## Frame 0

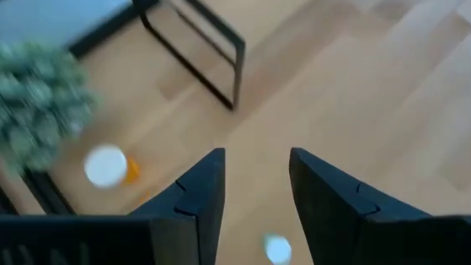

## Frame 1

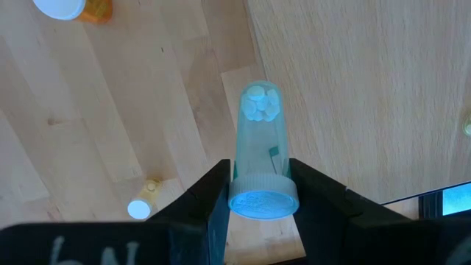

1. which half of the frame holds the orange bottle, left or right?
Left
